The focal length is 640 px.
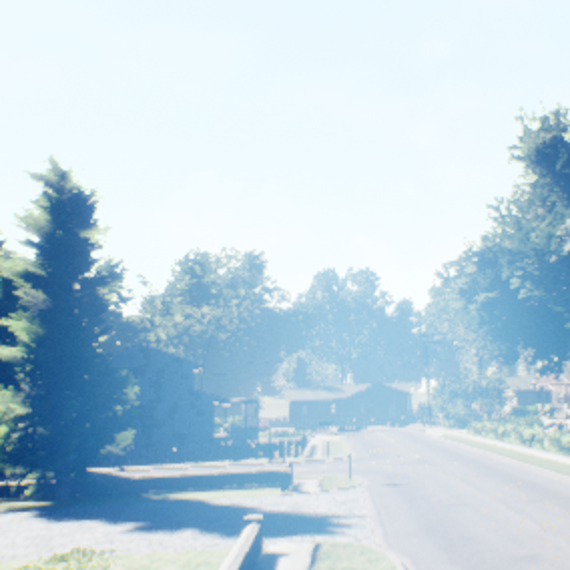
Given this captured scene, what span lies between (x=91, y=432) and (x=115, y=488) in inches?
133

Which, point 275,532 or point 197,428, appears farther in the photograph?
point 197,428

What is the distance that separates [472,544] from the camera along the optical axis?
53.3 ft

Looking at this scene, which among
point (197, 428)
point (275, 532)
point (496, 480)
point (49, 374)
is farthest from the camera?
point (197, 428)

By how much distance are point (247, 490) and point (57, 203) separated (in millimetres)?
16183

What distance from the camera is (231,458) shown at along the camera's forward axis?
4664 cm

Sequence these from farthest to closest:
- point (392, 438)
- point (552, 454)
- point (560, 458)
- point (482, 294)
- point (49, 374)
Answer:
point (392, 438) > point (482, 294) > point (552, 454) > point (560, 458) > point (49, 374)

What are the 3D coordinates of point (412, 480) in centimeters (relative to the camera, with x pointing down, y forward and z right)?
(926, 2987, 612)

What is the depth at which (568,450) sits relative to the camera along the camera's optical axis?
118 ft

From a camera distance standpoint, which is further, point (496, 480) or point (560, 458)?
point (560, 458)

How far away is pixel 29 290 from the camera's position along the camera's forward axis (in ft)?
105

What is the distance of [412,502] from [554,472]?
374 inches

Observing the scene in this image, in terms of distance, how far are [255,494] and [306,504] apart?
15.1 ft

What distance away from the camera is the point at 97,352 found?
31599 mm

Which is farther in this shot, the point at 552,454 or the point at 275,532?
the point at 552,454

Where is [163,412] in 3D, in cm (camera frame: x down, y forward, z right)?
(1030, 5278, -947)

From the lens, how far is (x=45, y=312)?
98.7 feet

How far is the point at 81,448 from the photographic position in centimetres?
2970

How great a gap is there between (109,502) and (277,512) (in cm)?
927

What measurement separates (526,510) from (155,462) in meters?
31.9

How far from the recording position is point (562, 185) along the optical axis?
1570 inches

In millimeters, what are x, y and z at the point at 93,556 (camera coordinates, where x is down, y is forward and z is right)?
(7425, 18088, -5112)

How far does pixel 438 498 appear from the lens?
78.8ft
